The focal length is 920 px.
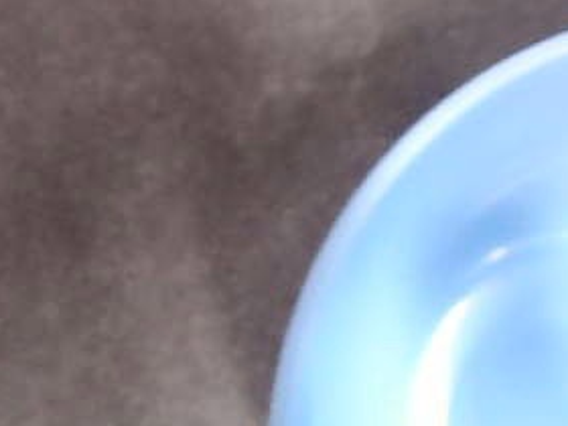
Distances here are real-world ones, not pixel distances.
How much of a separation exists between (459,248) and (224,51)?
0.062 m

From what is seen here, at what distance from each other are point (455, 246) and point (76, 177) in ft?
0.243

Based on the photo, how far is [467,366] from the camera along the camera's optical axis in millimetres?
172

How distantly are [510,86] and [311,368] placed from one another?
0.051 meters

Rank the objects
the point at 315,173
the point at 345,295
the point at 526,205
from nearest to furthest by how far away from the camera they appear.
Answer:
1. the point at 345,295
2. the point at 526,205
3. the point at 315,173

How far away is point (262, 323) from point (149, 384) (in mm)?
25

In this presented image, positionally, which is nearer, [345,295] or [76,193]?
[345,295]

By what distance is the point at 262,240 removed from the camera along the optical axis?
18.4cm

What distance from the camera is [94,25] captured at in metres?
0.188

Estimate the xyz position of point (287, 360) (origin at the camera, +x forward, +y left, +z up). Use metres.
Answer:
(0.128, 0.000, -0.021)

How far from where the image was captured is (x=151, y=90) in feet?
0.612

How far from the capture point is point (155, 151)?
18.5 centimetres

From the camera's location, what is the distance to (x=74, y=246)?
18.1 cm

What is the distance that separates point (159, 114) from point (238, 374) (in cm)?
5.3

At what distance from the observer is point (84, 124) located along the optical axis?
0.605ft

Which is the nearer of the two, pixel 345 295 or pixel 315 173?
pixel 345 295

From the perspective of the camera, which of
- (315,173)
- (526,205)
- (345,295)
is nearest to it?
(345,295)

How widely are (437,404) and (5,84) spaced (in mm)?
103

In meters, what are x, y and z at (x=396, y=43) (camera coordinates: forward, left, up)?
(0.192, -0.023, 0.034)

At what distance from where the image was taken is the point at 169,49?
0.188 metres

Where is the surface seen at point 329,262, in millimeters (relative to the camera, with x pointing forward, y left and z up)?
(130, -6, -7)

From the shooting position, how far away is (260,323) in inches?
7.17
